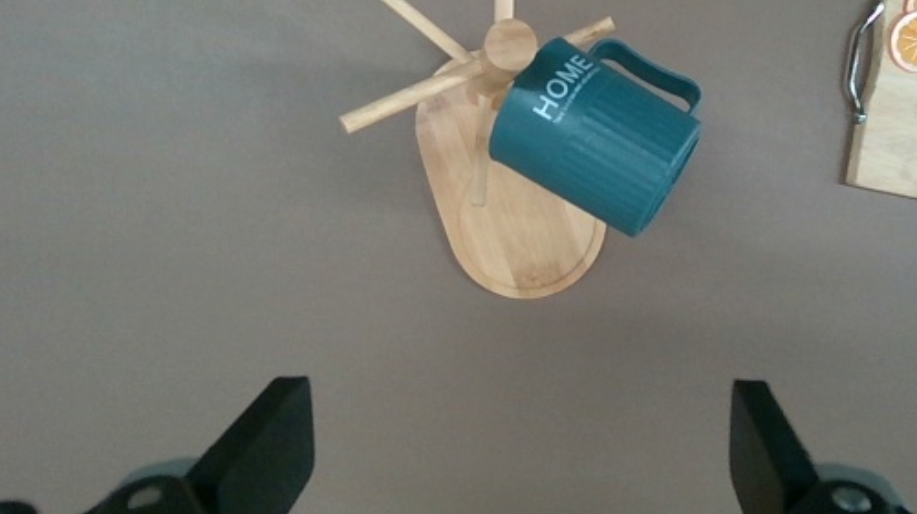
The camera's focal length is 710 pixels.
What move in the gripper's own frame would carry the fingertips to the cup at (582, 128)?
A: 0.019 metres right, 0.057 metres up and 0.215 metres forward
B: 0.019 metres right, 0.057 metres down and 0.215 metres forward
A
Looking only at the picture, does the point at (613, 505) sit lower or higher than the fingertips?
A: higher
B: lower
B
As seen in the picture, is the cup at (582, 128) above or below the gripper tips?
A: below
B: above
B
